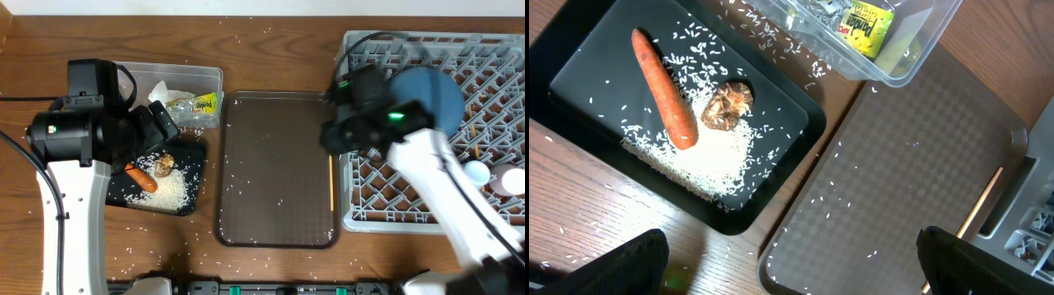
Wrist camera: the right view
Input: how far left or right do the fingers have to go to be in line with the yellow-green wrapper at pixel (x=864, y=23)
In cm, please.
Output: 8.8 cm to the right
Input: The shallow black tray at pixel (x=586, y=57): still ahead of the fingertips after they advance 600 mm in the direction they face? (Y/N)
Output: N
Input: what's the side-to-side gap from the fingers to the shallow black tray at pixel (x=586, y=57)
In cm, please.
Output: 22.0 cm to the left
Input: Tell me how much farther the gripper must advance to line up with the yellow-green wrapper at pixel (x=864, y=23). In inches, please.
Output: Approx. 11.4 in
